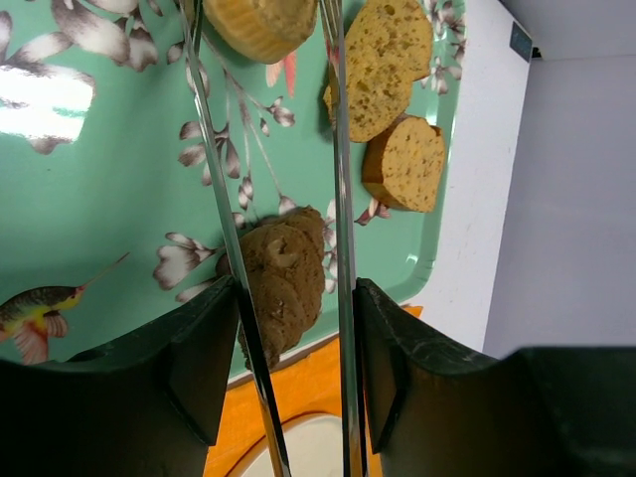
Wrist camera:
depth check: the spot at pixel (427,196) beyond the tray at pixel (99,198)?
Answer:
Yes
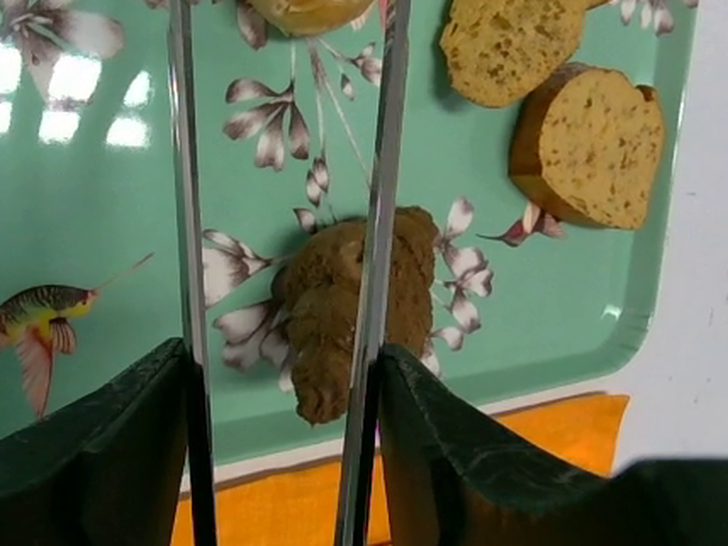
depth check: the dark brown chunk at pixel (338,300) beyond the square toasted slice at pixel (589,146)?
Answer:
No
